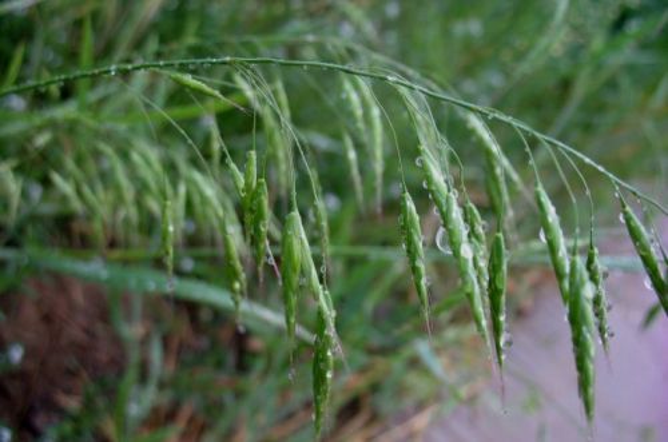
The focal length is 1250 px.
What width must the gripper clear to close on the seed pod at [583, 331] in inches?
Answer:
Roughly 0.1 inches
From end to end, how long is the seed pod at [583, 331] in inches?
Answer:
Roughly 0.9 inches
